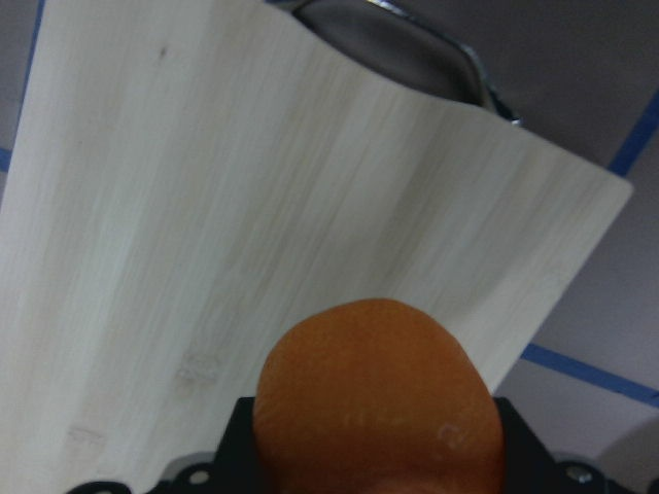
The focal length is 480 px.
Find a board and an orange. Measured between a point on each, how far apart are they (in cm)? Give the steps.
Board: at (206, 206), depth ~ 19.8 cm
Orange: at (375, 396), depth ~ 11.8 cm
Offset across the image ~ 8.3 cm
Depth offset = 19.8 - 11.8 = 8.0 cm
Straight-line distance = sqrt(offset across the image**2 + depth offset**2) = sqrt(8.3**2 + 8.0**2) = 11.5 cm
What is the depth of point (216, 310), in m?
0.215
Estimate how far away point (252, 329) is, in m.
0.220
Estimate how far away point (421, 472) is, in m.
0.111
